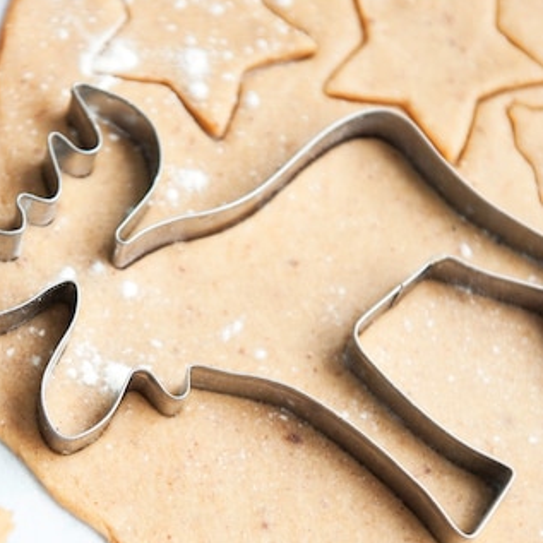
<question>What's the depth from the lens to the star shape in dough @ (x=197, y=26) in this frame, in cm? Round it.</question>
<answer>Roughly 51 cm.</answer>
